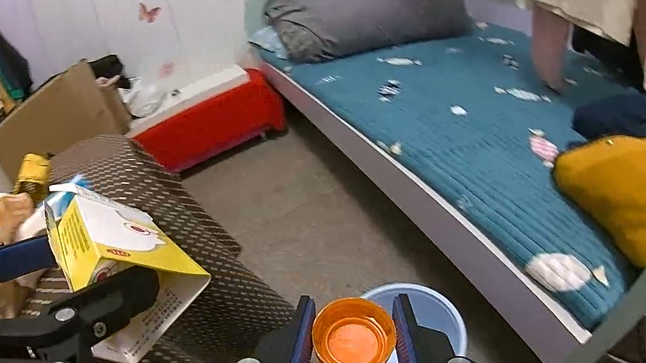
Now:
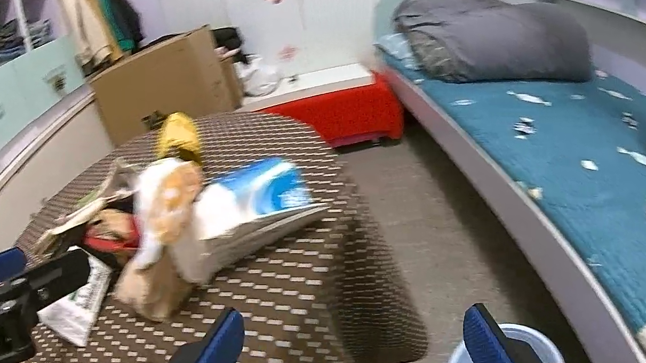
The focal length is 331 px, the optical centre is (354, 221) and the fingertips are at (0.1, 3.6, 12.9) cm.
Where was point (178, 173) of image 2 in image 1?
[0, 201]
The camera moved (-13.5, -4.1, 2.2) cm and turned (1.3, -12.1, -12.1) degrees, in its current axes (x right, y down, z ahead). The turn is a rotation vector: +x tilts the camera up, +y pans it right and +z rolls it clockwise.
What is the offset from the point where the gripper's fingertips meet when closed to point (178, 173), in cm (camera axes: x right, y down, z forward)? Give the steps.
Same point in image 1: (0, 201)
Lens distortion: too large to triangulate
Estimated depth ≈ 18.6 cm
Right of the camera ≈ -11.1 cm
Down from the camera ≈ -3.1 cm
Offset = (right, down, depth) - fingertips = (-11.1, -3.1, 18.6) - (0.1, 3.6, 12.9) = (-11.2, -6.7, 5.7) cm
Is that point where the fingertips would close? no
